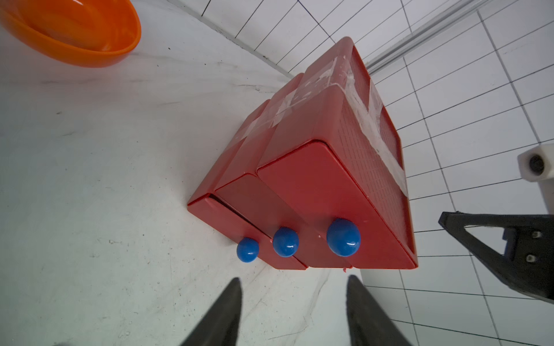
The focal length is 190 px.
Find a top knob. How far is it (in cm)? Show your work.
Pixel: (343, 237)
Edges: (327, 232), (360, 243)
Size in pixels = sqrt((360 - 327)^2 + (243 - 232)^2) = 35 px
Real size ≈ 2.9 cm
Distance from the camera = focal length * real size / size in pixels = 190 * 2.9 / 35 = 15.7 cm
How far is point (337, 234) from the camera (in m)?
0.172
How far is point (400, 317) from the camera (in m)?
0.551
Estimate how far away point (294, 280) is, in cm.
37.0
